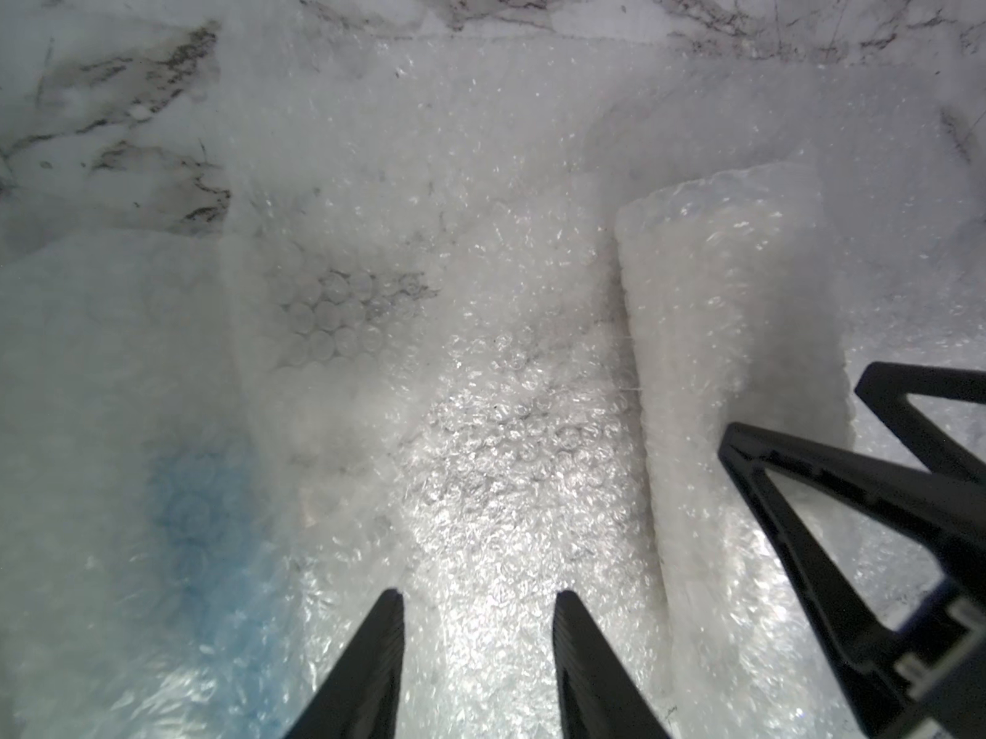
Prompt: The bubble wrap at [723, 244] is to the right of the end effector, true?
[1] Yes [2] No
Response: 1

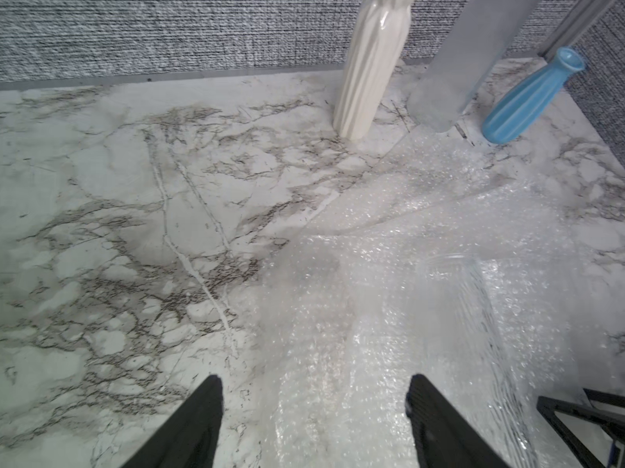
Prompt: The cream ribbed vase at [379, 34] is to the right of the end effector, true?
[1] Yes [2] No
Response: 1

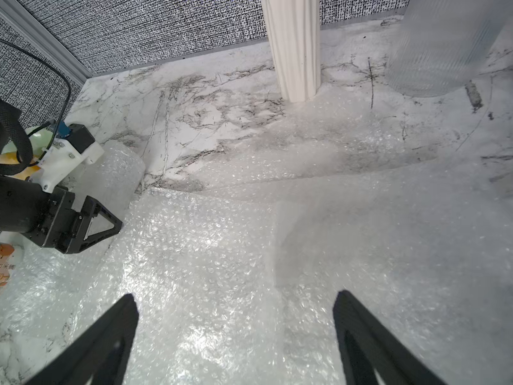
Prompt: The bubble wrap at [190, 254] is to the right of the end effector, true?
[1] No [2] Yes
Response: 1

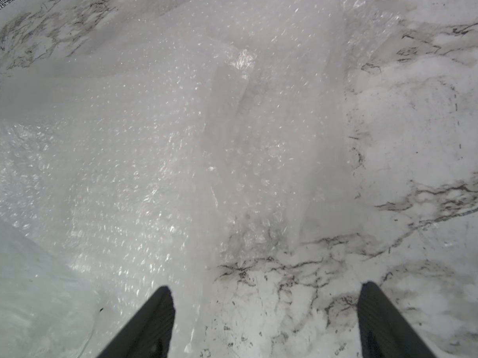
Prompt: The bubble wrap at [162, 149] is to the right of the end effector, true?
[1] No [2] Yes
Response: 1

